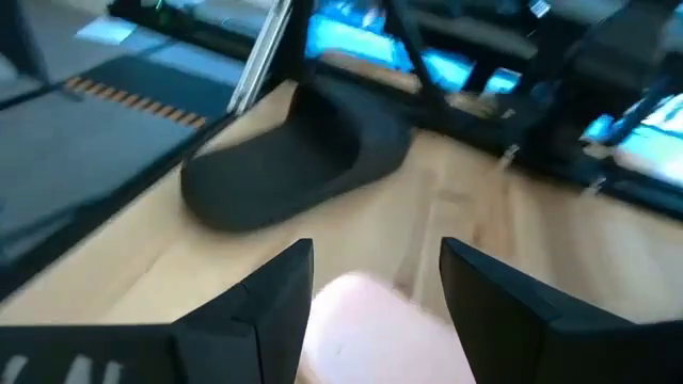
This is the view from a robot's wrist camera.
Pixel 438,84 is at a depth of 45.7 cm.
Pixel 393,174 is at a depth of 39.4 cm.
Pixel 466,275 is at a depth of 8.6 cm.
